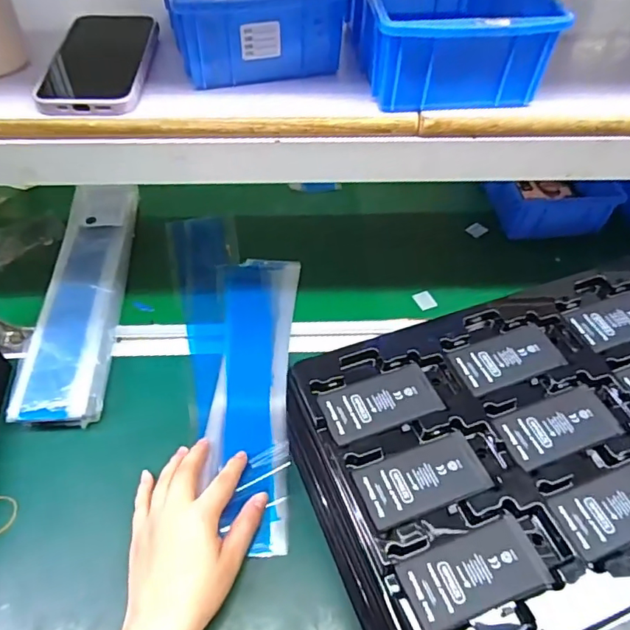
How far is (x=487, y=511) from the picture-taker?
0.32 meters

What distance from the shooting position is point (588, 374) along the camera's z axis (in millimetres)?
387

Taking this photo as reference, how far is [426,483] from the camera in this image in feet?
1.10

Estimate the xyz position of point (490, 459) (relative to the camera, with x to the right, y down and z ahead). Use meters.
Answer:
(0.120, 0.100, 0.351)

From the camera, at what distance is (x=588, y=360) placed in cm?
39.4

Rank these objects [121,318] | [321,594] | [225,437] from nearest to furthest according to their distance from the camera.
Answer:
1. [321,594]
2. [225,437]
3. [121,318]

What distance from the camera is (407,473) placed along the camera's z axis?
1.113 feet

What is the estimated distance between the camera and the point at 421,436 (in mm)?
360

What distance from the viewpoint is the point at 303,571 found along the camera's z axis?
0.41 meters

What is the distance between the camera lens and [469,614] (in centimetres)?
28.6

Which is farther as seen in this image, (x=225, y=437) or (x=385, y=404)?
(x=225, y=437)

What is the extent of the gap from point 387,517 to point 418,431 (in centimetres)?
6.8

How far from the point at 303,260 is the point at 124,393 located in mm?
264

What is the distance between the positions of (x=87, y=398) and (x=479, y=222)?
0.51 metres

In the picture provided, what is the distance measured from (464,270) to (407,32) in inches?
13.08

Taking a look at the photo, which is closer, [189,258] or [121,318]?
[121,318]

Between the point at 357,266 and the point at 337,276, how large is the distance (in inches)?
1.18

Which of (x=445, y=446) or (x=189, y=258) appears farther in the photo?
(x=189, y=258)

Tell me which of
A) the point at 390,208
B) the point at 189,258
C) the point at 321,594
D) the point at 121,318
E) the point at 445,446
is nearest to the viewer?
the point at 445,446

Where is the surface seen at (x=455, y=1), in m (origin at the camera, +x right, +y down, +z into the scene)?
(0.135, -0.299, 0.522)

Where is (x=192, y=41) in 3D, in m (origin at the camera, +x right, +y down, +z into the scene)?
(-0.090, -0.199, 0.394)

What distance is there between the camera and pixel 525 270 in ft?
2.07

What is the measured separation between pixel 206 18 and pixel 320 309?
0.30m
